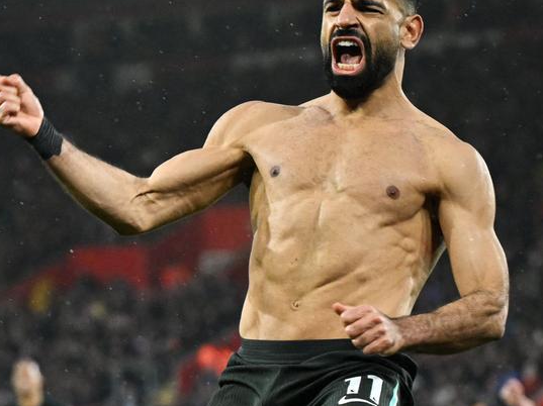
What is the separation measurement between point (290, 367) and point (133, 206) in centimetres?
78

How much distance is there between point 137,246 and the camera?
857 inches

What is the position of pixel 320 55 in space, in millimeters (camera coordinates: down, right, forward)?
(-2770, 908, 23774)

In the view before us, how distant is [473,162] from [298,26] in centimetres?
1973

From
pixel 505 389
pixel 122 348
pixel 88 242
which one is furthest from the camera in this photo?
pixel 88 242

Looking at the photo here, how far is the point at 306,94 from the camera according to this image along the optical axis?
23.8 m

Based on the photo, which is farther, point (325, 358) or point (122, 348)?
point (122, 348)

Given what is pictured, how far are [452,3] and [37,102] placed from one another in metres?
18.8

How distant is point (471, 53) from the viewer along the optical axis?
22211mm

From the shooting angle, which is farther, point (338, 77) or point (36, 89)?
point (36, 89)

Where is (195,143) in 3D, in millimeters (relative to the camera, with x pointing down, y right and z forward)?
(-1087, -1394, 23404)

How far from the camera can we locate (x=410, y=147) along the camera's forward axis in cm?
432

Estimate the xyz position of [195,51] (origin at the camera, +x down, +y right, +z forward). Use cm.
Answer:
(-294, -147, 2461)

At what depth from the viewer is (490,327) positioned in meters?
4.01

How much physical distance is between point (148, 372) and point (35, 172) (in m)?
8.36

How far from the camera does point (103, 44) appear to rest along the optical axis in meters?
25.0

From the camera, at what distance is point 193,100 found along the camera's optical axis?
24495mm

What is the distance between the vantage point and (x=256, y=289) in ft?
14.0

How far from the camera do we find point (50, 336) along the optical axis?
19.1 meters

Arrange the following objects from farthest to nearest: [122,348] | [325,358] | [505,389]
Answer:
[122,348] > [505,389] > [325,358]

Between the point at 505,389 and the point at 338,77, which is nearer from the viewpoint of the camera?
the point at 338,77

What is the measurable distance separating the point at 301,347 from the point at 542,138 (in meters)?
16.3

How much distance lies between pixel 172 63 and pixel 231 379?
20915 mm
